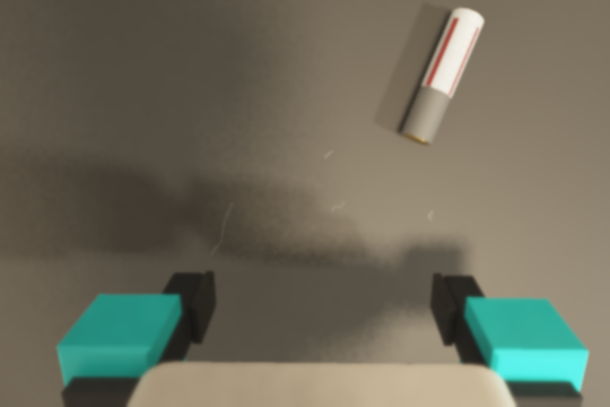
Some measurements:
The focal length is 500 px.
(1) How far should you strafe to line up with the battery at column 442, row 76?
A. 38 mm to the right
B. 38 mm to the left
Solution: A
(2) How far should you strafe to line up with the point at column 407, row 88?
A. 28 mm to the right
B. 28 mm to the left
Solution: A
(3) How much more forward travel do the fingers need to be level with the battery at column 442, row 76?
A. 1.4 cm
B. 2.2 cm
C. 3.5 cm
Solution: C
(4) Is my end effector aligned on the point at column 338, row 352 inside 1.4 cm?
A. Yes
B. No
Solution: B
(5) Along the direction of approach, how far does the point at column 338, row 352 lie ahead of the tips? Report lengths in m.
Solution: 0.015 m
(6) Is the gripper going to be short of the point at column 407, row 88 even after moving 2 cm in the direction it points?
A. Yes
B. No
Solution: A
